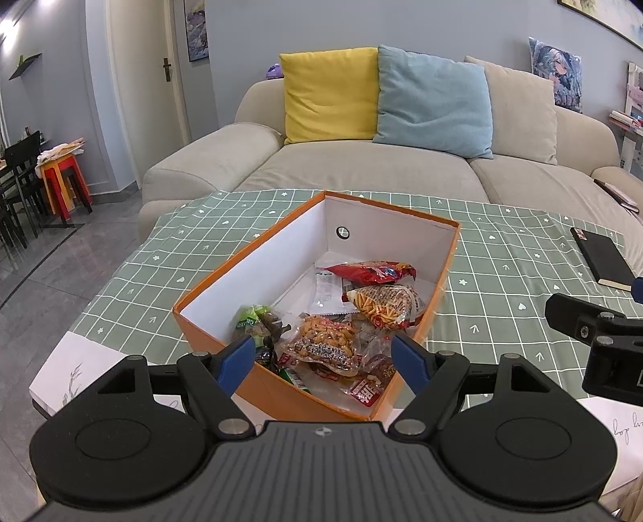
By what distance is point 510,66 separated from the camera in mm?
992

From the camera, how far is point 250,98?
1226mm

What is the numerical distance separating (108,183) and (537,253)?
104.36 inches

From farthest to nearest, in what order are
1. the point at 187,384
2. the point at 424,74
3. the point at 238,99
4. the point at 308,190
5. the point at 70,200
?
1. the point at 70,200
2. the point at 238,99
3. the point at 424,74
4. the point at 308,190
5. the point at 187,384

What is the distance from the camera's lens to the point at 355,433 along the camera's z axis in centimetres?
5.9

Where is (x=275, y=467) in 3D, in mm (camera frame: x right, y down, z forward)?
(-9, 38, 48)

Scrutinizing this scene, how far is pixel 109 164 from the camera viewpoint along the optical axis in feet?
5.823

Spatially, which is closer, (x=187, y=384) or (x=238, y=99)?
(x=187, y=384)

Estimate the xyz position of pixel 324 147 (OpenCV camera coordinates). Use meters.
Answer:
(0.006, -0.435, 1.018)

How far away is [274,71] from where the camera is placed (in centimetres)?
121.1

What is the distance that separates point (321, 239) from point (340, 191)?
0.907ft

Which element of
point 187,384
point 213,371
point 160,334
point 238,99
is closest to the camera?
point 187,384

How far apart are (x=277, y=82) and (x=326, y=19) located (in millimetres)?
416

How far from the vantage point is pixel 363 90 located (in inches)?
39.61

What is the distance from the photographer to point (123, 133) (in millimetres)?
1808

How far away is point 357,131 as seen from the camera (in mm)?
1077

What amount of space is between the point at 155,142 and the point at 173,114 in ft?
1.304

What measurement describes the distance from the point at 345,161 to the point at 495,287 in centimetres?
61.4

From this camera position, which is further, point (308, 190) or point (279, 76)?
point (279, 76)

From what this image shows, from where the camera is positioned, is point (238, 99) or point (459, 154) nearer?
point (459, 154)

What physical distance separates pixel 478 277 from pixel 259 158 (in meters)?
0.847

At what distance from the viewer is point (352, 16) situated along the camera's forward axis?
103.9cm

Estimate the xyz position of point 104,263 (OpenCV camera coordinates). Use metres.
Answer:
(-1.202, -0.026, 1.337)
